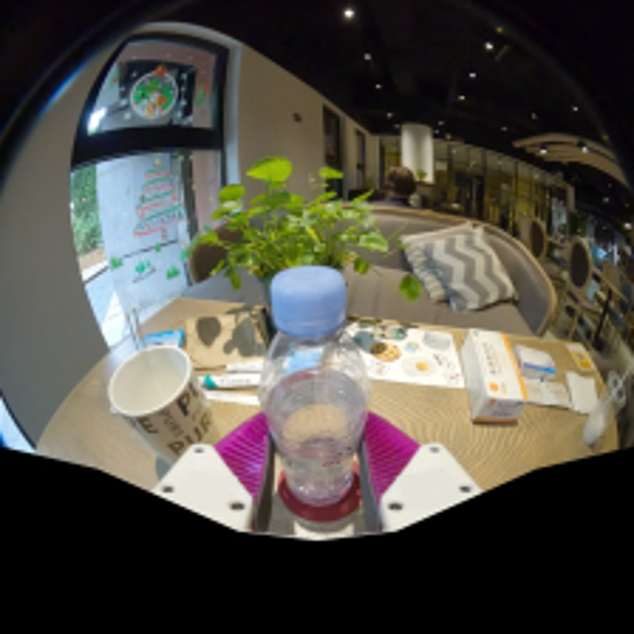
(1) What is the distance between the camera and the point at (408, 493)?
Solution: around 6.5 cm
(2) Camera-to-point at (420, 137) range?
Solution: around 360.5 cm
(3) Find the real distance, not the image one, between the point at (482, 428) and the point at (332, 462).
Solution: around 25.6 cm
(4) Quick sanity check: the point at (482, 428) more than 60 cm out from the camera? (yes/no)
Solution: no
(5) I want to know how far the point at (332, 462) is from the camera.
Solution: around 11.6 cm
